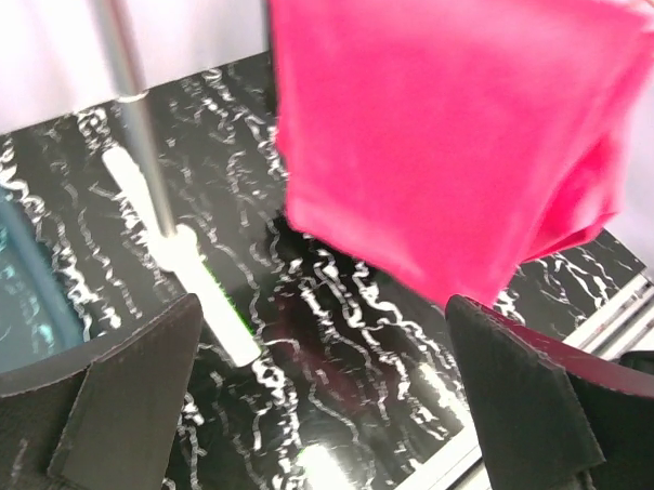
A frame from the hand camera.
How far does the camera sit from point (254, 380) in centimetres? A rough figure will do. Leave out the unit. 49
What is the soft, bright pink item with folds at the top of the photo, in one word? Cloth
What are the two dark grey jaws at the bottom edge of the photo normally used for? Gripping objects
Estimate the camera's range to the spot at (440, 153). (Unit: centimetres) A rough figure will do. Leave out the unit. 29
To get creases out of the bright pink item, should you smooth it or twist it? Smooth
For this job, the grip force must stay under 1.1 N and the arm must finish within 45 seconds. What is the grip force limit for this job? 1.1 N
Compute the depth of point (167, 240) in camera coordinates. (Unit: centimetres) A rough figure will do. Leave out the unit. 52
Straight-line distance, point (254, 380) to point (237, 352) in centimetres? A rough figure will do. Leave out the unit. 4
